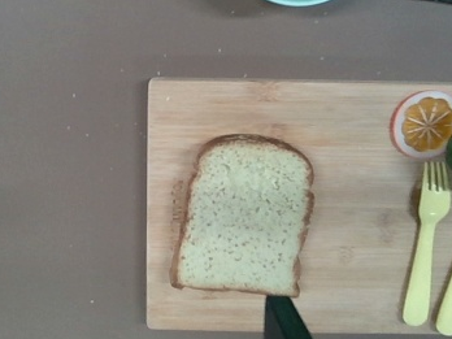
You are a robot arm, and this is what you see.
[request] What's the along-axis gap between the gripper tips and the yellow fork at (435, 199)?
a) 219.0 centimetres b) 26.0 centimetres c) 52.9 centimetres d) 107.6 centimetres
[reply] b)
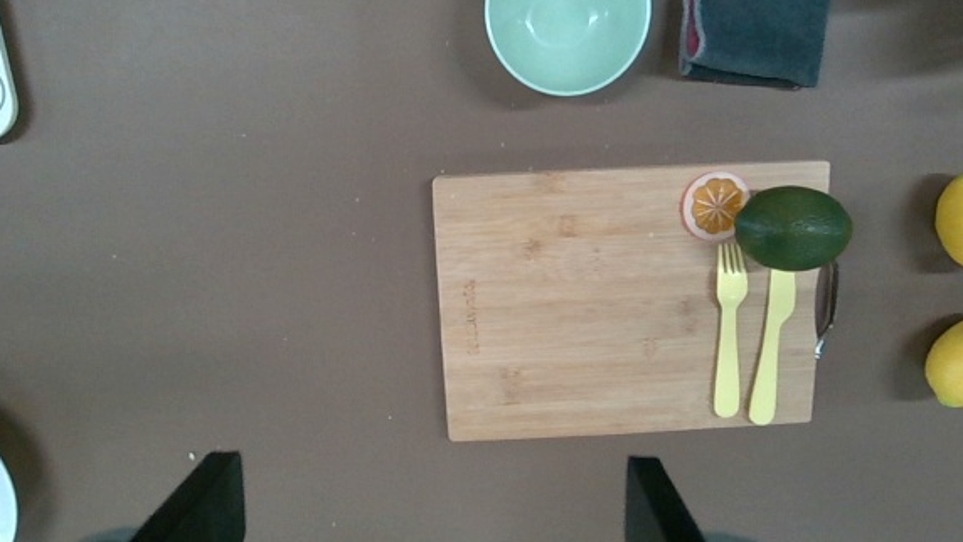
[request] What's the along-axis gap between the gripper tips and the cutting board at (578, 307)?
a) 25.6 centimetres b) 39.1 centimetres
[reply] b)
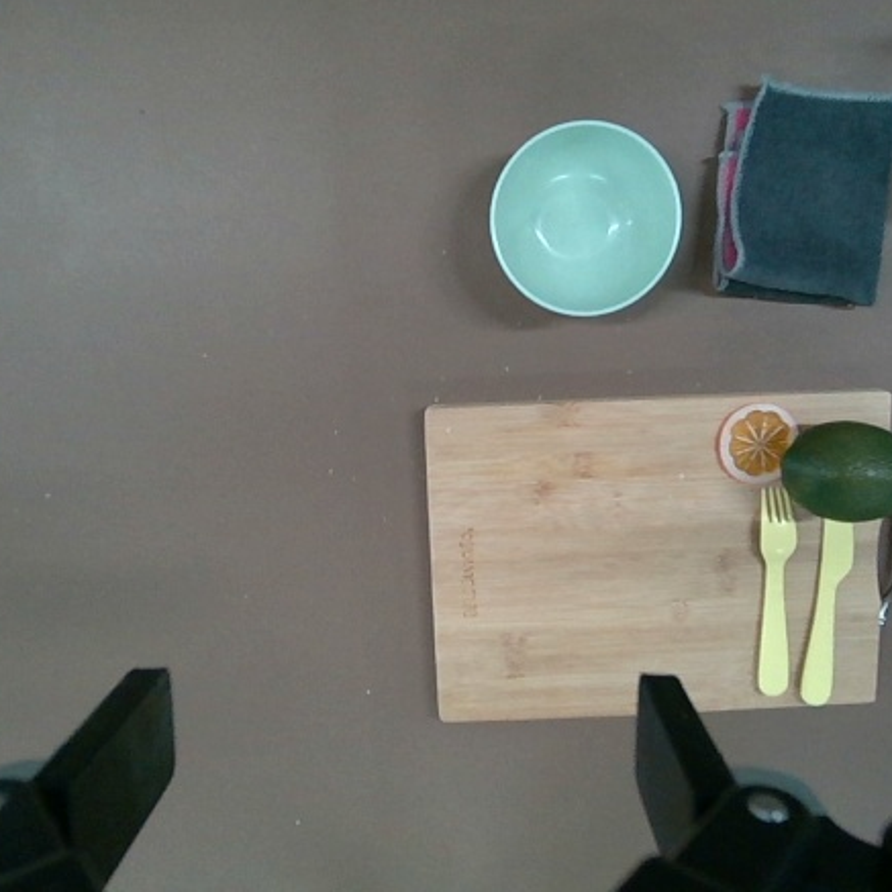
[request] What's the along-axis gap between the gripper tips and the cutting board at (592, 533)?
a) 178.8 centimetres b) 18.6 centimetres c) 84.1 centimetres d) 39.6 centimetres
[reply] d)
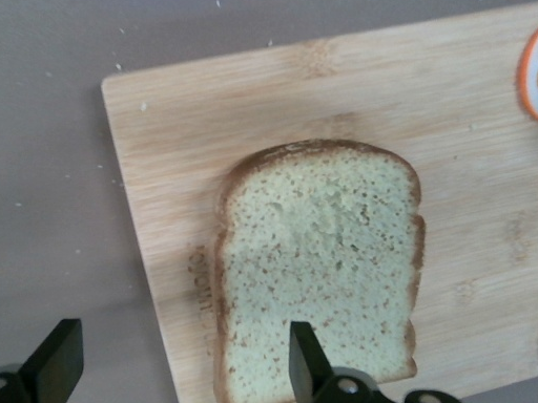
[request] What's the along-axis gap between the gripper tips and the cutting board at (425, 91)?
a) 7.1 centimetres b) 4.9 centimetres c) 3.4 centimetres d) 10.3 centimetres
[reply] b)
